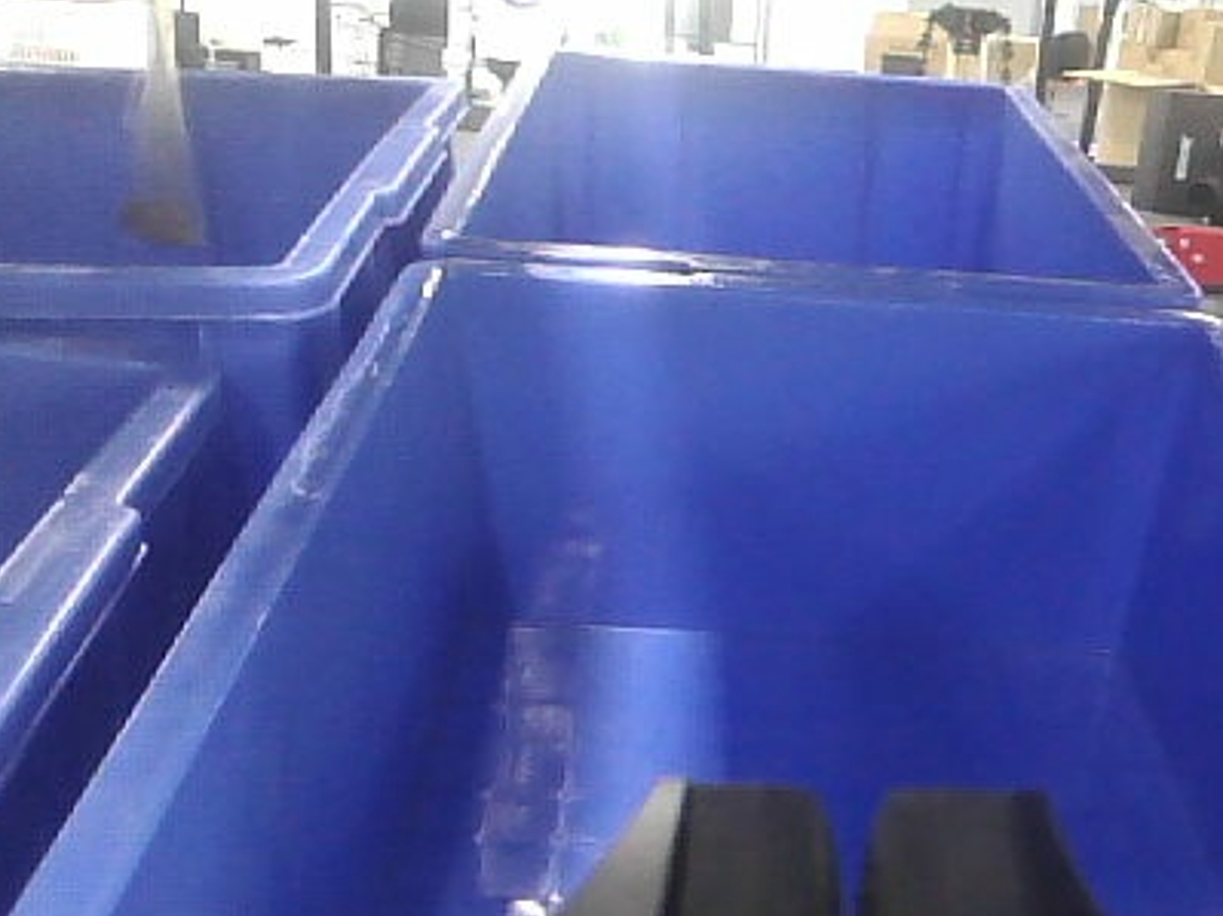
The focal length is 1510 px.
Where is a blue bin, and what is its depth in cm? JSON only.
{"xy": [617, 160], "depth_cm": 106.5}
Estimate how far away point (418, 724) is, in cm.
56.5
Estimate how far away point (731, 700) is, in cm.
65.9
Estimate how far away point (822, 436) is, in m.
0.666
